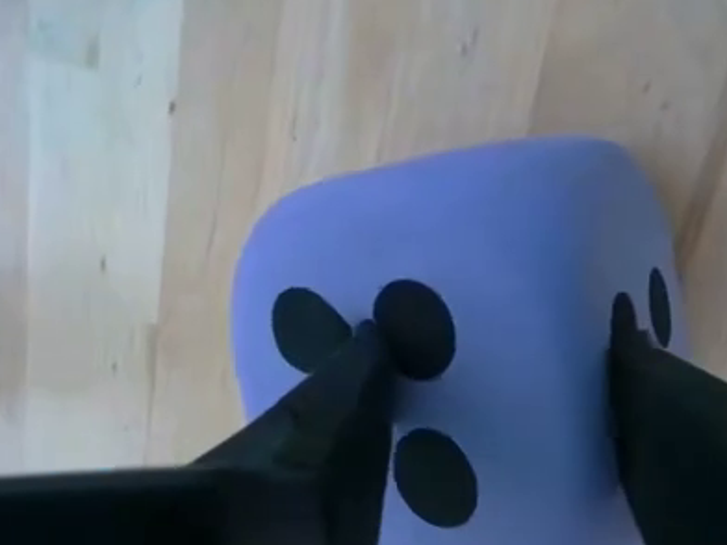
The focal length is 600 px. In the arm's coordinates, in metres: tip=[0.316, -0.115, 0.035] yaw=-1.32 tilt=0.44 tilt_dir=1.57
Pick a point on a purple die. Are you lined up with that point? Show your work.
Purple die: pixel (460, 256)
Spot straight below the gripper: (501, 349)
Error right in the picture ≈ -0.002 m
Error up in the picture ≈ 0.021 m
Picture right, in the arm's axes = (cos(yaw), sin(yaw)) = (cos(-1.32), sin(-1.32)) = (0.248, -0.969)
Picture up, in the arm's axes = (-sin(yaw), cos(yaw)) = (0.969, 0.248)
Move = error right * picture right + error up * picture up = -0.002 * (0.248, -0.969) + 0.021 * (0.969, 0.248) = (0.020, 0.007) m
New position = tip + move = (0.316, -0.115) + (0.020, 0.007) = (0.336, -0.108) m
Distance to move = sqrt(0.020^2 + 0.007^2) = 0.021 m
Lined up (within 0.02 m)? 0.021 >= 0.02, so no
